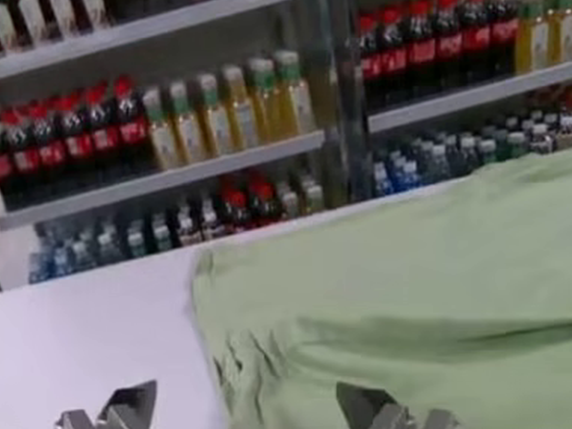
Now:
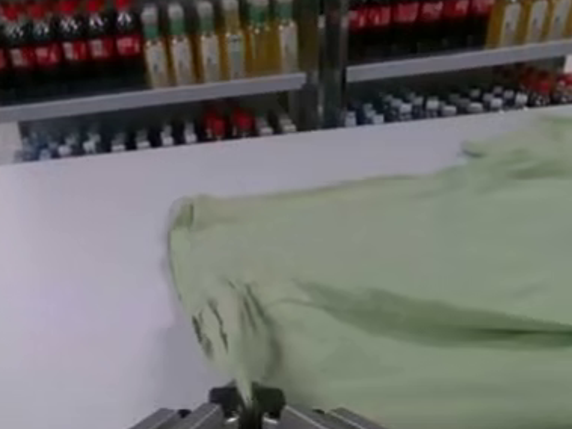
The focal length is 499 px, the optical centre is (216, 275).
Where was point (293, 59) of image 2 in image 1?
[308, 118]
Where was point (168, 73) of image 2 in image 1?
[178, 152]
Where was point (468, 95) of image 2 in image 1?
[505, 126]
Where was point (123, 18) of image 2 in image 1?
[124, 105]
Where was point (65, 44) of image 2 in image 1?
[69, 140]
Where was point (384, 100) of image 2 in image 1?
[412, 145]
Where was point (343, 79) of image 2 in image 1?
[365, 130]
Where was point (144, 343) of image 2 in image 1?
out of view
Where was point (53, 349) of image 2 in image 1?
out of view
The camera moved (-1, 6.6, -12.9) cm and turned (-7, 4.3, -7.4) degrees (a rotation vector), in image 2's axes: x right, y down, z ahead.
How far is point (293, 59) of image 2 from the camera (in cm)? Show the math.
Match in image 1: (308, 118)
Lens distortion: small
Without the rotation = (308, 118) rotated by (7, -4.3, 7.4) degrees = (297, 62)
Parallax in x = 297 - 293 = 4 px, too small to triangulate
Estimated depth ≈ 137.1 cm
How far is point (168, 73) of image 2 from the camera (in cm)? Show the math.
Match in image 1: (178, 152)
Lens distortion: small
Without the rotation = (178, 152) rotated by (7, -4.3, 7.4) degrees = (159, 77)
Parallax in x = 159 - 168 = -9 px, too small to triangulate
Estimated depth ≈ 137.1 cm
